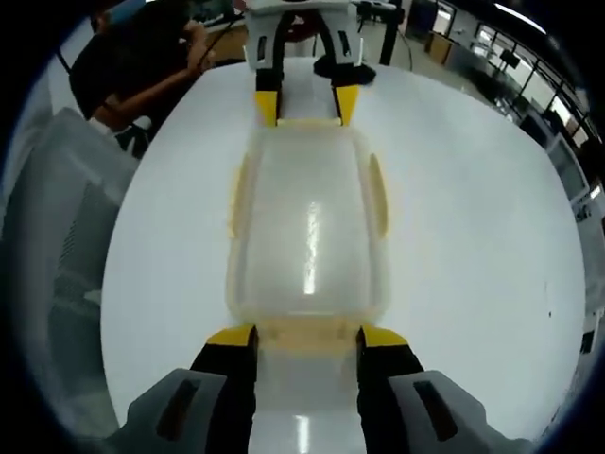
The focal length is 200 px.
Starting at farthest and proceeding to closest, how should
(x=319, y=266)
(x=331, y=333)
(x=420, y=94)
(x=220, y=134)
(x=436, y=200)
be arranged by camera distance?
(x=420, y=94) > (x=220, y=134) > (x=436, y=200) > (x=319, y=266) > (x=331, y=333)

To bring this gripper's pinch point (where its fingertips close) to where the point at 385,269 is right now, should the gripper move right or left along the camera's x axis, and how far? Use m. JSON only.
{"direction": "right", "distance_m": 0.046}

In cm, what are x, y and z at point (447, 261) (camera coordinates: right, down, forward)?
(11.8, 2.4, 13.5)

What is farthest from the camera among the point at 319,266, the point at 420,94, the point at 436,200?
the point at 420,94

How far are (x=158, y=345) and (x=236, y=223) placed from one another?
4.91 inches

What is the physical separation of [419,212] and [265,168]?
13.9 cm

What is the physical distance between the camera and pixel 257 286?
13.1 cm

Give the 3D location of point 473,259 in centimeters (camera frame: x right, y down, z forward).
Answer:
(15.4, 2.5, 13.5)

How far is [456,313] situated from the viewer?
0.12m

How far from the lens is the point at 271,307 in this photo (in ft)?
0.41

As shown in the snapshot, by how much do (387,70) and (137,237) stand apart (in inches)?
18.60

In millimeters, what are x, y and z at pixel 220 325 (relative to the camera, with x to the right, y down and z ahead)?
(-59, 65, 120)

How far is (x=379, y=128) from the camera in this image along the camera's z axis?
0.626 ft

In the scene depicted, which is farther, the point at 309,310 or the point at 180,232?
the point at 180,232

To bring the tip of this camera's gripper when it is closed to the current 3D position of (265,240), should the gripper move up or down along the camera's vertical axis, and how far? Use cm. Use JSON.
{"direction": "up", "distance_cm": 4.9}

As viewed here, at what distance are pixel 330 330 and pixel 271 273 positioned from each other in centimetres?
5.5

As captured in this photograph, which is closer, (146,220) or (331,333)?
(331,333)

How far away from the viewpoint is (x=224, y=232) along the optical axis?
14.6cm

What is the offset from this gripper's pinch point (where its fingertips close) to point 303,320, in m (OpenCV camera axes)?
(-0.012, -0.002, -0.014)

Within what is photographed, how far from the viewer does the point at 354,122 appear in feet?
0.63

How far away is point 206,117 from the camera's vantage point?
20.4cm

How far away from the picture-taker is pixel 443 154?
0.594ft

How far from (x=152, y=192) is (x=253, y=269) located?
0.472ft

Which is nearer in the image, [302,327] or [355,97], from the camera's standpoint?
[302,327]

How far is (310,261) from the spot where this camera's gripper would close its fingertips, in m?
0.04

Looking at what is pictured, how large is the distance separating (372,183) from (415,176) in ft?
0.16

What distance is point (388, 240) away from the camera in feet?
0.47
